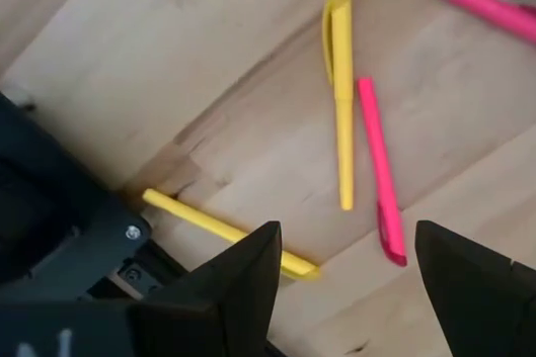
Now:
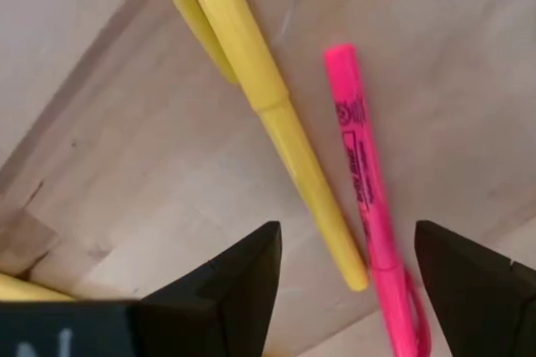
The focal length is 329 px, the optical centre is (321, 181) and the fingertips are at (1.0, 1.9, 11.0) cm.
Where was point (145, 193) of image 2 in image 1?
[259, 148]
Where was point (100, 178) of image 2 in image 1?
[237, 138]
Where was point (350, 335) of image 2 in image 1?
[360, 245]
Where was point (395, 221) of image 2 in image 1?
[391, 167]
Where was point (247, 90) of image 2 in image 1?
[337, 89]
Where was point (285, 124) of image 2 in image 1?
[346, 111]
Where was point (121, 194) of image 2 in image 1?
[245, 148]
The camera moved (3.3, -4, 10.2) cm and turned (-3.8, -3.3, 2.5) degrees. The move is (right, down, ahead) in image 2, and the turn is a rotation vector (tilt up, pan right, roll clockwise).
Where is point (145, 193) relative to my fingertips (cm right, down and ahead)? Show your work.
Match in image 1: (259, 148)
Lens distortion: small
With the camera's turn undone = (259, 148) rotated by (3.8, 3.3, -2.5) degrees = (276, 129)
Shift in x = 276 − 145 = 131 px
Pixels from centre = 276 − 321 = -45 px
Depth = (focal length × move right − pixels from centre × move ahead) ÷ shift = (329 × 3.3 − (-45) × 10.2) ÷ 131 = (1085.7 − (-459)) ÷ 131 = 1544.7 ÷ 131 = 11.8 cm
Right of the camera = (x − centre x) × depth ÷ focal length = (145 − 321) × 11.8 ÷ 329 = -6.3 cm
Down from the camera = (y − centre y) × depth ÷ focal length = (193 − 181) × 11.8 ÷ 329 = 0.4 cm
From the fingertips = (right, down, depth) − fingertips = (-6.3, 0.4, 11.8) − (1.0, 1.9, 11.0) = (-7.3, -1.5, 0.8) cm
Between the fingers? no
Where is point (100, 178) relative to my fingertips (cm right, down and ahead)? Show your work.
Match in image 1: (237, 138)
Lens distortion: small
With the camera's turn undone = (237, 138) rotated by (3.8, 3.3, -2.5) degrees = (254, 120)
Shift in x = 254 − 100 = 154 px
Pixels from centre = 254 − 321 = -67 px
Depth = (focal length × move right − pixels from centre × move ahead) ÷ shift = (329 × 3.3 − (-67) × 10.2) ÷ 154 = (1085.7 − (-683.4)) ÷ 154 = 1769.1 ÷ 154 = 11.5 cm
Right of the camera = (x − centre x) × depth ÷ focal length = (100 − 321) × 11.5 ÷ 329 = -7.7 cm
Down from the camera = (y − centre y) × depth ÷ focal length = (178 − 181) × 11.5 ÷ 329 = -0.1 cm
From the fingertips = (right, down, depth) − fingertips = (-7.7, -0.1, 11.5) − (1.0, 1.9, 11.0) = (-8.7, -2.0, 0.5) cm
Between the fingers? no
